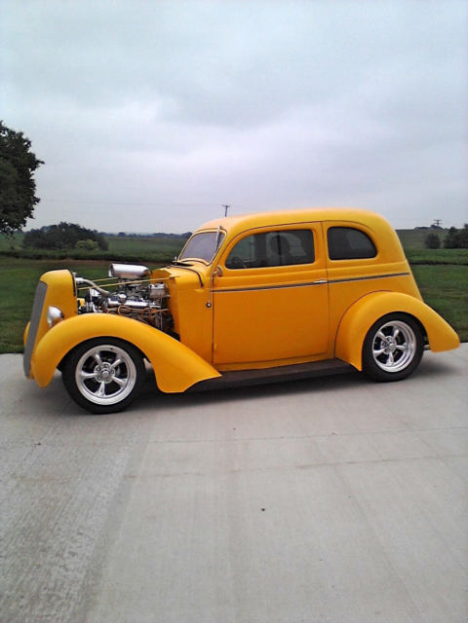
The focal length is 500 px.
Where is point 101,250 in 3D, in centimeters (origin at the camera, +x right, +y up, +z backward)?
(-531, 245, -2002)

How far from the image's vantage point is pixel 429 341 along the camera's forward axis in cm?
521

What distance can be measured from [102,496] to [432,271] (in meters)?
16.5

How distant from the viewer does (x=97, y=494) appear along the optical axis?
3.02 meters

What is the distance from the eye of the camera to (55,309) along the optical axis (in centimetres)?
461

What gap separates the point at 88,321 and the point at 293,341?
1995 mm

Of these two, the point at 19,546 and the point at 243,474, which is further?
the point at 243,474

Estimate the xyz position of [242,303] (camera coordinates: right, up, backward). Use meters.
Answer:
(0.08, 0.08, -4.80)

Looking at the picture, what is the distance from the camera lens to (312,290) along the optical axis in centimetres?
497

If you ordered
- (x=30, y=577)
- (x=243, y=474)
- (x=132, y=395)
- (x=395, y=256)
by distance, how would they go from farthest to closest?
(x=395, y=256)
(x=132, y=395)
(x=243, y=474)
(x=30, y=577)

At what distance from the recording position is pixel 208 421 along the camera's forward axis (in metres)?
4.21

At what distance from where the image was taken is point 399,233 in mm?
5945

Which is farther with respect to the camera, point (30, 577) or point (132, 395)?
point (132, 395)

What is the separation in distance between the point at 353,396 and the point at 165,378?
177 cm

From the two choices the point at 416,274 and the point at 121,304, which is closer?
the point at 121,304

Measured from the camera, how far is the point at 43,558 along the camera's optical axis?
2.44m

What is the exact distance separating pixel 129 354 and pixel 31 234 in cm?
2275

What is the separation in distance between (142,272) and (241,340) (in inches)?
56.9

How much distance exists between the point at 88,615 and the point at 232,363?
119 inches

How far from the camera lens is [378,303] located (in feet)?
16.4

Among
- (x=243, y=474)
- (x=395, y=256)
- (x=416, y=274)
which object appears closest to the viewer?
(x=243, y=474)

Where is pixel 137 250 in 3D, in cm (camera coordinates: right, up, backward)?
(-324, 205, -1680)

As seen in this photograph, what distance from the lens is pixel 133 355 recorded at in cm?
443
